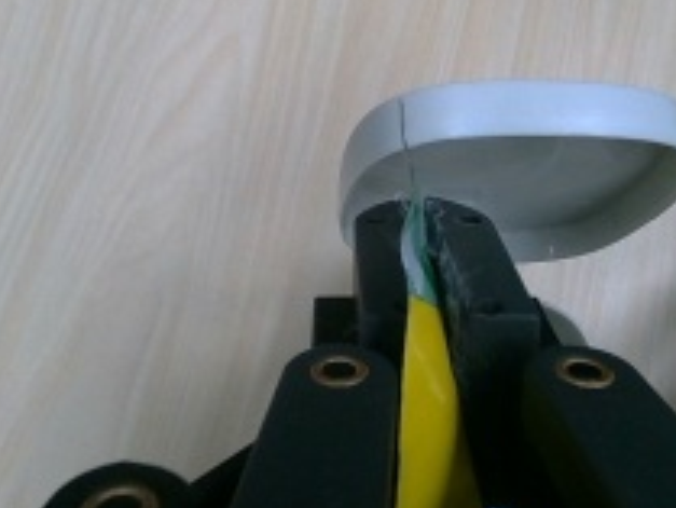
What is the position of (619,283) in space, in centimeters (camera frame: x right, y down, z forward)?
(12.5, 1.3, 31.0)

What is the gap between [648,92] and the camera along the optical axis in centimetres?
13.1

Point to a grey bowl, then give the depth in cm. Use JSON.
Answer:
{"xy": [528, 156], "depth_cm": 15.2}

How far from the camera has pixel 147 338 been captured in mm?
289

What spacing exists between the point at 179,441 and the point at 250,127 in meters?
0.14

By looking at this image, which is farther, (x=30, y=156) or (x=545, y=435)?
(x=30, y=156)

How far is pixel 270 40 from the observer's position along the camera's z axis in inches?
12.86

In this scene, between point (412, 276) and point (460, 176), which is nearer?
point (412, 276)

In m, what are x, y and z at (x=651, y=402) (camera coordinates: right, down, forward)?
(0.030, 0.014, 0.067)

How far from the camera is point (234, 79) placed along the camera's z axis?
1.051ft

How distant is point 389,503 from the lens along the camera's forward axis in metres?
0.06

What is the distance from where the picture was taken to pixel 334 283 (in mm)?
300

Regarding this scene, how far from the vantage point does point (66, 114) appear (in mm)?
311

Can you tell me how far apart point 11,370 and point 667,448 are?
0.899ft

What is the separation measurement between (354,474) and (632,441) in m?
0.02

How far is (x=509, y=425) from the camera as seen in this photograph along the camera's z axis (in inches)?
3.21

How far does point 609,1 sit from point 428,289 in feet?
1.02

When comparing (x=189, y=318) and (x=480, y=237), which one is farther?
(x=189, y=318)
